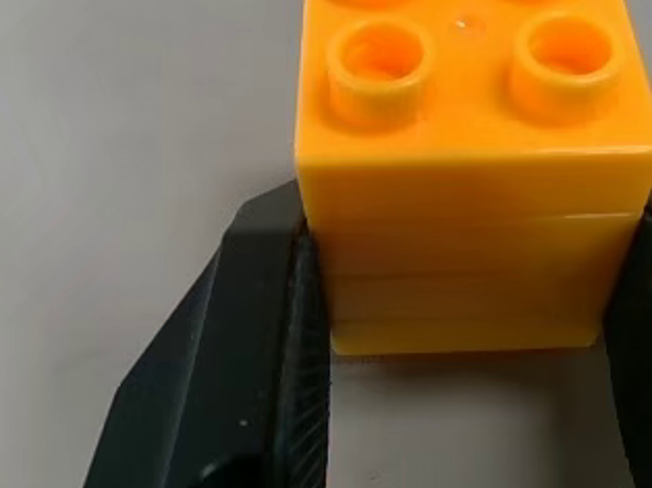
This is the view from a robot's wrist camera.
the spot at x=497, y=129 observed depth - 7.0 centimetres
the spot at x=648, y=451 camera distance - 8.2 centimetres
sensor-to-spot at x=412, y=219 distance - 7.7 centimetres
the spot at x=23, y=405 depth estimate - 8.9 centimetres
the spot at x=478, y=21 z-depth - 7.8 centimetres
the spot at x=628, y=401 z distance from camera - 8.6 centimetres
